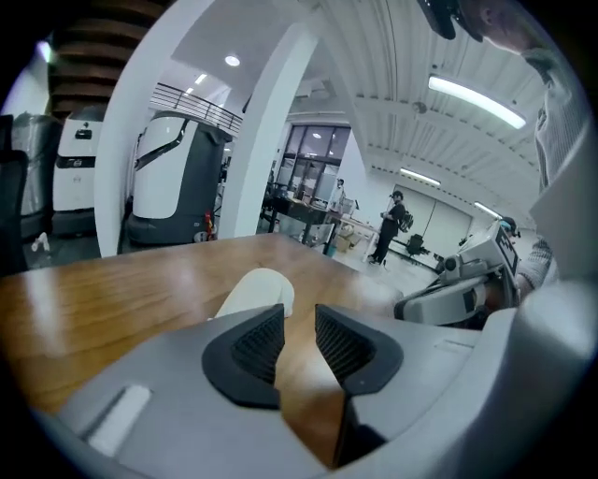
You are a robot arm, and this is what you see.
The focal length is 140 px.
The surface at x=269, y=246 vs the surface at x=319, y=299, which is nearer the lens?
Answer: surface at x=319, y=299
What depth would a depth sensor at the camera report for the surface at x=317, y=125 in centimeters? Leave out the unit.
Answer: 578.4
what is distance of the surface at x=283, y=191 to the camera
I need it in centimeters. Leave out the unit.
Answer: 140.9
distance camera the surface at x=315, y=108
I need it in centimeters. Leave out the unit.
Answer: 481.7
